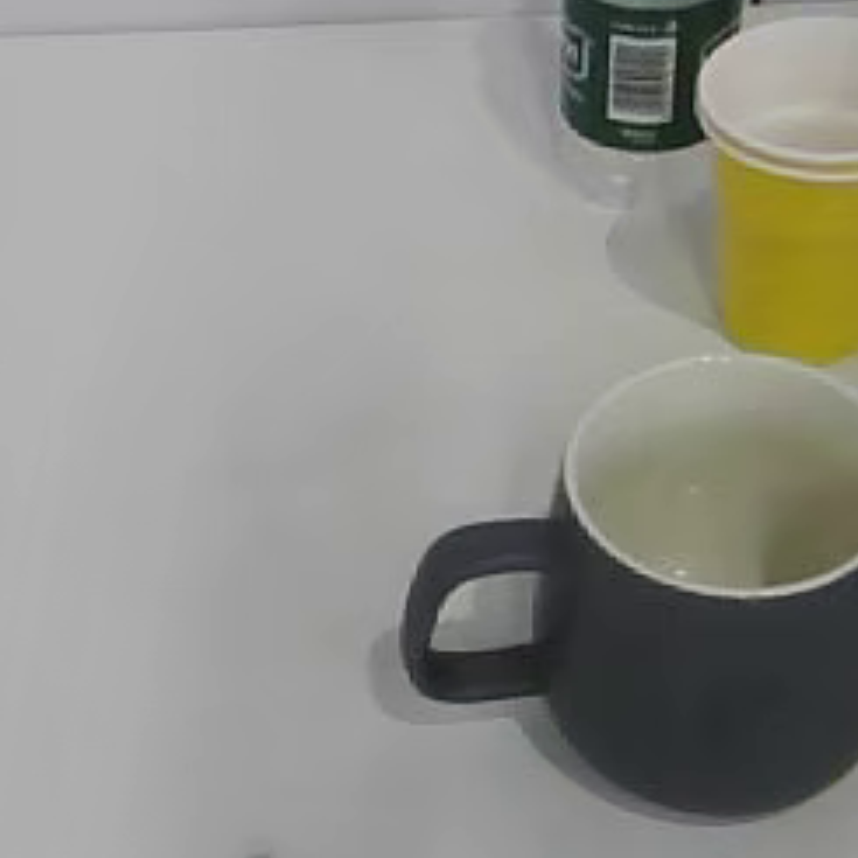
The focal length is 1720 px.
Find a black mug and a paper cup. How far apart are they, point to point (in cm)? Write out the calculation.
Black mug: pixel (726, 541), depth ≈ 43.6 cm
Paper cup: pixel (824, 117), depth ≈ 52.0 cm
Gap in the image plane ≈ 13.5 cm
Depth gap = 52.0 - 43.6 = 8.4 cm
Total distance = sqrt(gap in the image plane^2 + depth gap^2) = sqrt(13.5^2 + 8.4^2) = 15.9 cm
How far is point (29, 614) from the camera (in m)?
0.470
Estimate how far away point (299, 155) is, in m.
0.620
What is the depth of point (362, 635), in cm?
46.0
